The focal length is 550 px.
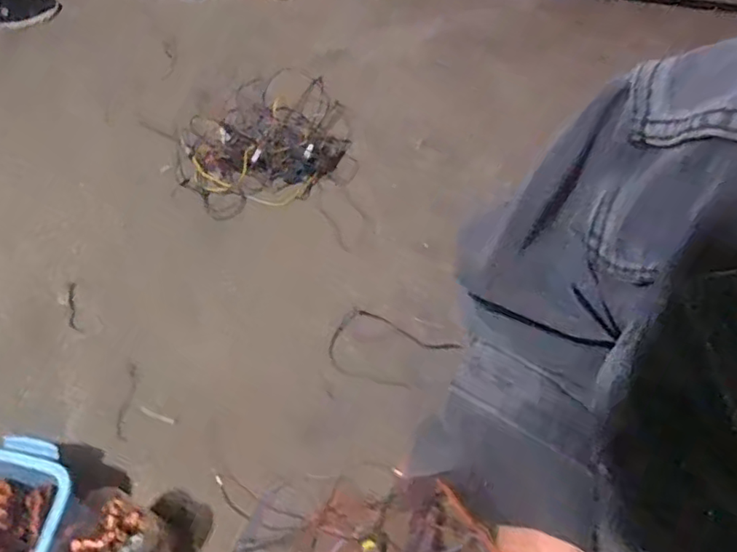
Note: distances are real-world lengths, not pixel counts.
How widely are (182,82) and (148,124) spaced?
34.1 centimetres

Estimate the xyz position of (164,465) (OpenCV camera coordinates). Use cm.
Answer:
(-31.7, 28.6, 85.2)

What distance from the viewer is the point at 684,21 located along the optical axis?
55.59 inches

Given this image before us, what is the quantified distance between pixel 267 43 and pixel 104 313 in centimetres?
96.8

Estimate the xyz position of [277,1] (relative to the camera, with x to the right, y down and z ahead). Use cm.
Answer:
(-27.2, -81.0, 150.3)

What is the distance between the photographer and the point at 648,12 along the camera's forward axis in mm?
1445

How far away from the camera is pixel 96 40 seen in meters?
1.437

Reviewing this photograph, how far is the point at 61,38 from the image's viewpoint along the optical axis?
56.39 inches

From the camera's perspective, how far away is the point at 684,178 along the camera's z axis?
224 mm

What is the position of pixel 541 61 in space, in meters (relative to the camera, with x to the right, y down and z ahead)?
(0.443, -0.564, 1.424)

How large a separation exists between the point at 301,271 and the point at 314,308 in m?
0.077

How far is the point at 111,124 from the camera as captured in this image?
1.239 metres

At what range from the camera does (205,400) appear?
0.905 metres

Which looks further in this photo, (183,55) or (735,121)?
(183,55)

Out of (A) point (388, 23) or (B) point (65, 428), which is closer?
(B) point (65, 428)

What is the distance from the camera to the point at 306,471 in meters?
0.855

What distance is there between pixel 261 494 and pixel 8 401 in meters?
0.453

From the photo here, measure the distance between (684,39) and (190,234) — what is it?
128.1 centimetres

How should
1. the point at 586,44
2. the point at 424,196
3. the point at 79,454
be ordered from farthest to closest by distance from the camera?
1. the point at 586,44
2. the point at 424,196
3. the point at 79,454

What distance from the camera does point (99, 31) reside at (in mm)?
1444

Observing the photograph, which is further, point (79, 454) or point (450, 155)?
point (450, 155)

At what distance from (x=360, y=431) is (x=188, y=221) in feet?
1.702

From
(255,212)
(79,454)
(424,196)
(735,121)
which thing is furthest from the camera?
(424,196)
